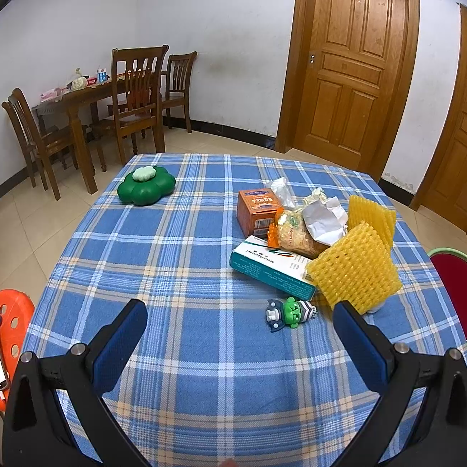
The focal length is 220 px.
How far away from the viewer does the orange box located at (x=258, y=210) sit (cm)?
It's about 24.8 centimeters away.
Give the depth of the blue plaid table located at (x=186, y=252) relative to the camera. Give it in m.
It's about 0.255 meters away.
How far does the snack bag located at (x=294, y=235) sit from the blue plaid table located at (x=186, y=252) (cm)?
My estimate is 12.5 centimeters.
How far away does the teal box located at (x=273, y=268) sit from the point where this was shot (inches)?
8.2 inches or so.
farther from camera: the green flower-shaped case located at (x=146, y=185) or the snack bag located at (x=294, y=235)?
The green flower-shaped case is farther.
